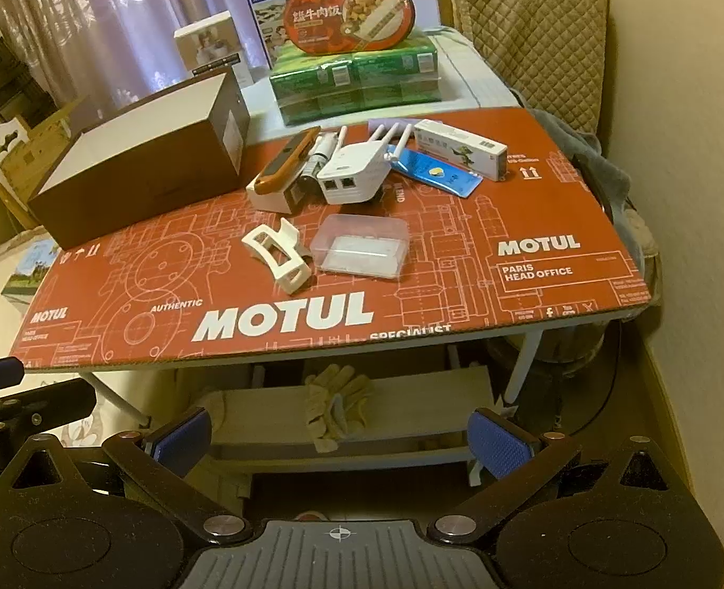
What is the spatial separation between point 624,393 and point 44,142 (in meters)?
2.119

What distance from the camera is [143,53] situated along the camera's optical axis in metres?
1.444

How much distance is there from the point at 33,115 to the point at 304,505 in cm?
224.7

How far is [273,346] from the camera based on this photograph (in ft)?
1.129

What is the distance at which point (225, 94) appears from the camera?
1.723 feet

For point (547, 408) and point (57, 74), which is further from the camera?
point (57, 74)

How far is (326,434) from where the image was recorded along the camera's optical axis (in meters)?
0.662

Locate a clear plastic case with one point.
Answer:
(362, 252)

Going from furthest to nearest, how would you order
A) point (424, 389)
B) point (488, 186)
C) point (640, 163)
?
point (640, 163), point (424, 389), point (488, 186)

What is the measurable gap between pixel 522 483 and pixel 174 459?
8.8 cm

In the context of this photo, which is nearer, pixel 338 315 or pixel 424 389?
pixel 338 315

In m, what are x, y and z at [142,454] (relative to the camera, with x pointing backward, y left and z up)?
(-0.074, 0.049, -0.036)

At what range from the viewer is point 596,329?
648mm

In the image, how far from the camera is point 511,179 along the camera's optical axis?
0.438 meters

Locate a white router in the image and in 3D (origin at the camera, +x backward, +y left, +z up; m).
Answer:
(349, 175), at (-0.386, 0.012, 0.119)

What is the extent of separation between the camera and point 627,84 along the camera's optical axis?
0.776 meters

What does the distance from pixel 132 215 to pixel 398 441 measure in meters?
0.613

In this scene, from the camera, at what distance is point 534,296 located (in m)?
0.331

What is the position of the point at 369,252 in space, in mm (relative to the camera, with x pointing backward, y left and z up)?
(-376, -7, 40)

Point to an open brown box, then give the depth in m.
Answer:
(145, 173), 0.472 m
